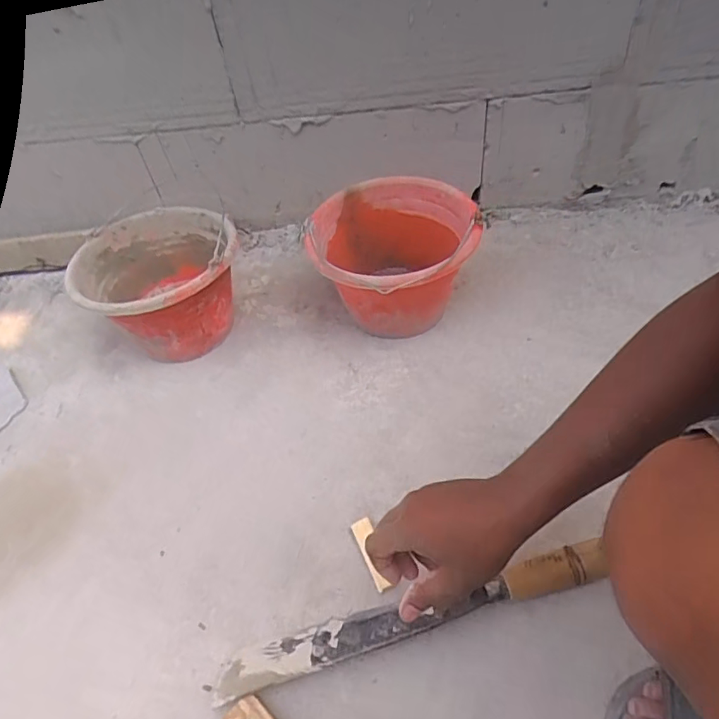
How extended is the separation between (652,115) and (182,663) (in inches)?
36.94

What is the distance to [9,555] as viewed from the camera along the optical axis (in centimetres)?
59.6

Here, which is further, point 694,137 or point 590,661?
point 694,137

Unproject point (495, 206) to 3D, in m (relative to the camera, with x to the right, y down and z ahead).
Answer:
(0.248, -0.278, 0.907)

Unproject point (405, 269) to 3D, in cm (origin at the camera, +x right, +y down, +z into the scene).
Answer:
(7.9, -15.4, 85.3)

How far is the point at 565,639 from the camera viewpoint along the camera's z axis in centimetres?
48.7

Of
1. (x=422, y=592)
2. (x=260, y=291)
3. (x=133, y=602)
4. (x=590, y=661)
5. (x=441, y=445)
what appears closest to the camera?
(x=422, y=592)

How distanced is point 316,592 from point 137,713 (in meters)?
0.20

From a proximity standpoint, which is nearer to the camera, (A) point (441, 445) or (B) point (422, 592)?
(B) point (422, 592)

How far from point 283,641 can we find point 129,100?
83.2 centimetres

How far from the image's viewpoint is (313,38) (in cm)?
74.1

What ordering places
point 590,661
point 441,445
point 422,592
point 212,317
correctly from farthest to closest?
point 212,317 → point 441,445 → point 590,661 → point 422,592

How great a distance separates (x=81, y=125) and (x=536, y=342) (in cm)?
80.5

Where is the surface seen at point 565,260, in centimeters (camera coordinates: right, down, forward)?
(34.2, -16.4, 82.7)

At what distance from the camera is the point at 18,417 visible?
73.0cm

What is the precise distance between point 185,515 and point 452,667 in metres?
0.35

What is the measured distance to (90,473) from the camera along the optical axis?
660 mm

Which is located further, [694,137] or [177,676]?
[694,137]

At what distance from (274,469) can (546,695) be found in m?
0.38

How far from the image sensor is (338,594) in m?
0.54

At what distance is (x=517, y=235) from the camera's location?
0.88m

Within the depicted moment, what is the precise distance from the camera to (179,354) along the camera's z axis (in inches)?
30.15

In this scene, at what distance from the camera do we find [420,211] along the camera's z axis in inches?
30.72
